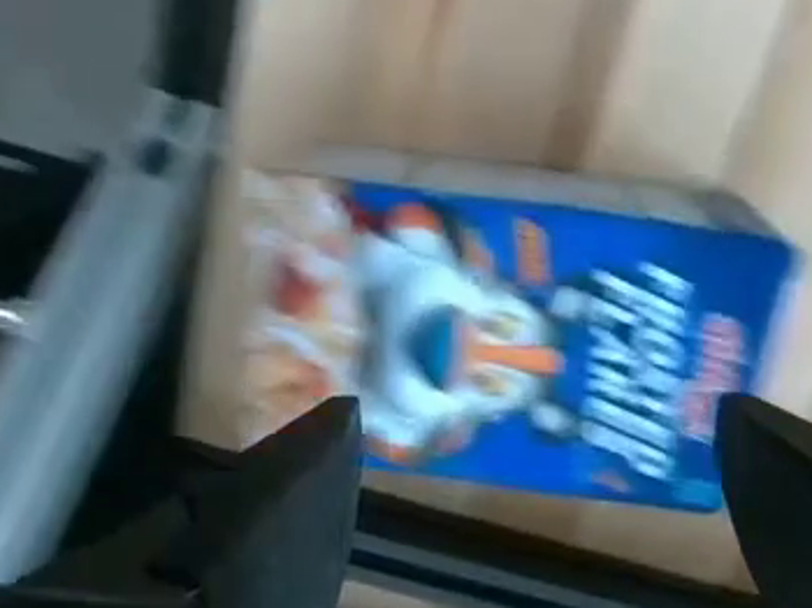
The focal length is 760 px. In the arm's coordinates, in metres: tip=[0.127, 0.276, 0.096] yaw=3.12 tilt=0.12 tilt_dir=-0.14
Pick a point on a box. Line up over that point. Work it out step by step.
Box: at (532, 307)
Spot straight below the gripper: (552, 302)
Error right in the picture ≈ -0.004 m
Error up in the picture ≈ -0.001 m
Picture right, in the arm's axes = (cos(yaw), sin(yaw)) = (cos(3.12), sin(3.12)) = (-1.000, 0.022)
Picture up, in the arm's axes = (-sin(yaw), cos(yaw)) = (-0.022, -1.000)
Move = error right × picture right + error up × picture up = -0.004 × (-1.000, 0.022) + (-0.001) × (-0.022, -1.000) = (0.004, 0.001) m
Target = tip + move = (0.127, 0.276) + (0.004, 0.001) = (0.131, 0.277) m
Length of the move = √(0.004² + 0.001²) = 0.004 m
Lined up to begin with (within 0.02 m)? 0.004 < 0.02, so yes
